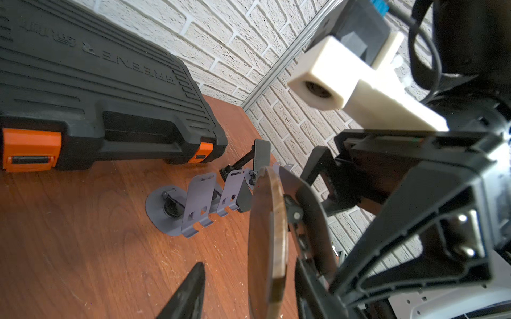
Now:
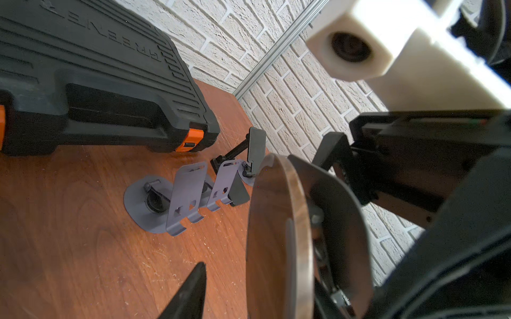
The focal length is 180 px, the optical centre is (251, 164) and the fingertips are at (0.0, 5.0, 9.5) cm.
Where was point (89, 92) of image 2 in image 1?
[120, 117]
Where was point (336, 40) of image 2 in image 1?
[308, 84]
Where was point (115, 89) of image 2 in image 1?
[140, 113]
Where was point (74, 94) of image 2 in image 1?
[108, 119]
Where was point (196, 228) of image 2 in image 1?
[207, 231]
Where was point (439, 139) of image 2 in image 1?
[389, 153]
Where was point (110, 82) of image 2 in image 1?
[135, 107]
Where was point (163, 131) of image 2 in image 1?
[178, 146]
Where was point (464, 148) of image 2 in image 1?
[406, 161]
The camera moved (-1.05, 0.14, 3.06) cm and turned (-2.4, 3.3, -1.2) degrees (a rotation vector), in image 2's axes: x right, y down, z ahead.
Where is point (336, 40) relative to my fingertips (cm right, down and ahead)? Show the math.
Same point in image 1: (308, 84)
Lens distortion: small
With the camera's turn undone = (308, 84) rotated by (2.4, -3.3, 1.2) degrees = (300, 77)
Parallax in y = 77 - 40 = 37 px
Pixels from centre = 77 - 164 = -87 px
Depth = (focal length · move down - pixels from centre · move ahead) / parallax = (180 · 0.14 - (-87) · 3.06) / 37 = (25.2 - (-266.22)) / 37 = 291.42 / 37 = 7.9 cm
Right of the camera ≈ 3.7 cm
Down from the camera ≈ -5.1 cm
From the fingertips = (right, down, depth) - fingertips = (3.7, -5.1, 7.9) - (0.0, 5.0, 9.5) = (3.7, -10.1, -1.6) cm
If I closed now, would that point be between the fingertips? no
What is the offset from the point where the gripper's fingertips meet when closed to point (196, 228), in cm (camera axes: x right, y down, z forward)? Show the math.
Same point in image 1: (207, 231)
Lens distortion: small
With the camera's turn undone = (207, 231) rotated by (2.4, -3.3, 1.2) degrees = (195, 222)
Parallax in y = 222 - 228 = -6 px, too small to triangulate
Depth by eye ≈ 28.9 cm
Right of the camera ≈ -8.9 cm
Down from the camera ≈ 9.6 cm
From the fingertips = (right, down, depth) - fingertips = (-8.9, 9.6, 28.9) - (0.0, 5.0, 9.5) = (-8.9, 4.6, 19.4) cm
If I closed now, would that point be between the fingertips? no
